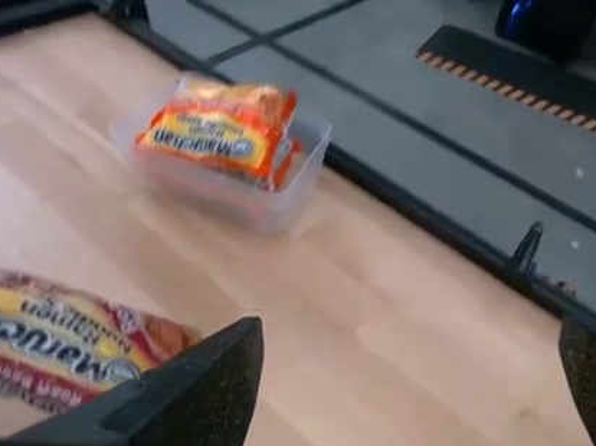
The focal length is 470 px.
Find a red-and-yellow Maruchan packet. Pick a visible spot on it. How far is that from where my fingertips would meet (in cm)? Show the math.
Where the fingertips would meet: at (412, 336), depth ≈ 10.9 cm
Red-and-yellow Maruchan packet: at (51, 343), depth ≈ 22.0 cm
Forward = object depth - fingertip depth = 22.0 - 10.9 = 11.1 cm
Right of the fingertips ≈ -16.0 cm
Down from the fingertips ≈ 2.2 cm
Total distance = sqrt(forward^2 + right^2 + down^2) = sqrt(11.1^2 + (-16.0)^2 + 2.2^2) = 19.6 cm
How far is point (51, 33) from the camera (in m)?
0.629
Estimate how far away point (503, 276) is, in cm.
46.9
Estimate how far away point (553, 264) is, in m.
1.683
